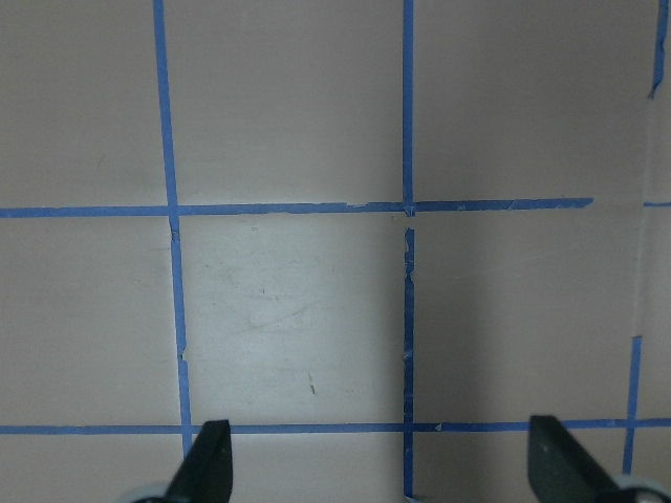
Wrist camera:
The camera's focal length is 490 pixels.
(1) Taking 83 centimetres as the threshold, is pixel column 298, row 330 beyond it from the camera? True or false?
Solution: False.
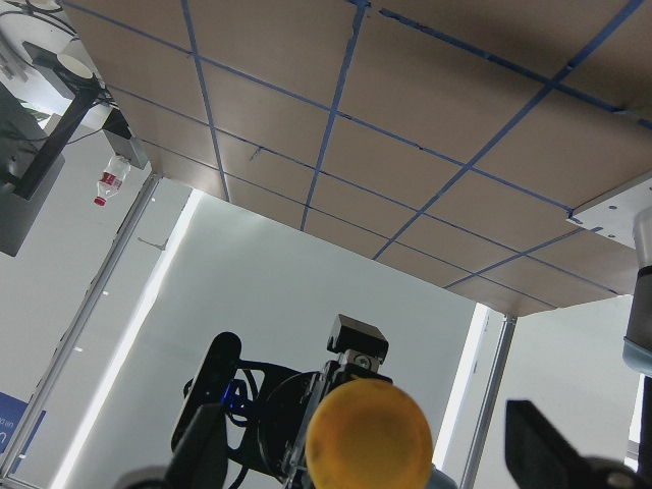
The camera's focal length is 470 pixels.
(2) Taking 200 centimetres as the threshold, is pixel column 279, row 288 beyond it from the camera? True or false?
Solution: True.
